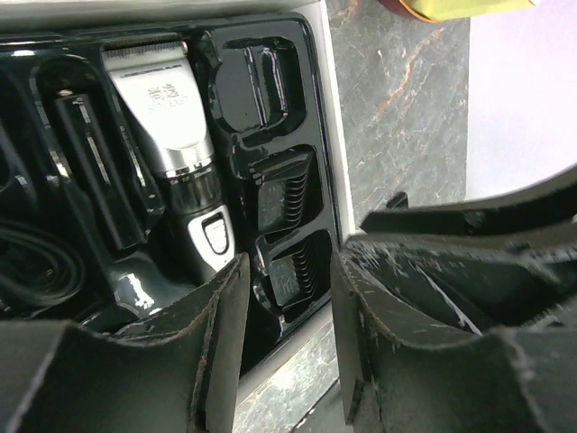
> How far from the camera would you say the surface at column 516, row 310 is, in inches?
5.8 in
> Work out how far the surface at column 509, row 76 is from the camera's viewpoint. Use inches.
19.6 in
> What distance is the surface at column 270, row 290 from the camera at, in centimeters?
23.4 cm
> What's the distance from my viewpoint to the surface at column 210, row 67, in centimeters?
17.4 cm
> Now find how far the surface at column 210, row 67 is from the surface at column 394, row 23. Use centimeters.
25.8 cm
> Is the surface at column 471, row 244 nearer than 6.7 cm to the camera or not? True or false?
False
